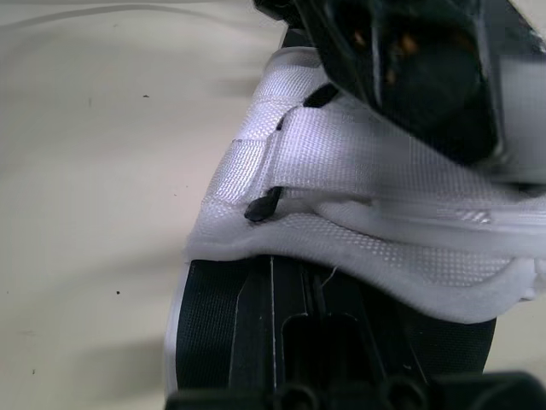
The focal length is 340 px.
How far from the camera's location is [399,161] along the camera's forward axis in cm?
7.1

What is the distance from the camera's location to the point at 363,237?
69mm

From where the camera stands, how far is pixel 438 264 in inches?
2.59

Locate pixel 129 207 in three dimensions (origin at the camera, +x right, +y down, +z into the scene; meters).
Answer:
(-0.056, 0.001, 0.127)

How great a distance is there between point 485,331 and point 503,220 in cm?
2.7

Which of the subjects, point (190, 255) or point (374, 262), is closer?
point (374, 262)

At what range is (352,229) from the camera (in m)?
0.070

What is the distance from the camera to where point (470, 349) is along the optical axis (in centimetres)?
7.2

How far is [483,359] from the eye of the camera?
7.4 cm

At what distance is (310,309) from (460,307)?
0.030 m

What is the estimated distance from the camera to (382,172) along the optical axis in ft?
0.233

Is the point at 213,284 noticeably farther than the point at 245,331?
Yes

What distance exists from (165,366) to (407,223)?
0.069 metres

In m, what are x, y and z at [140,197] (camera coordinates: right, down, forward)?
(-0.053, -0.003, 0.130)

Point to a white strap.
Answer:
[384, 162]

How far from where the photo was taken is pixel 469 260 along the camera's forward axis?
0.215 feet

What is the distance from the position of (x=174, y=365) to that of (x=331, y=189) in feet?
0.193
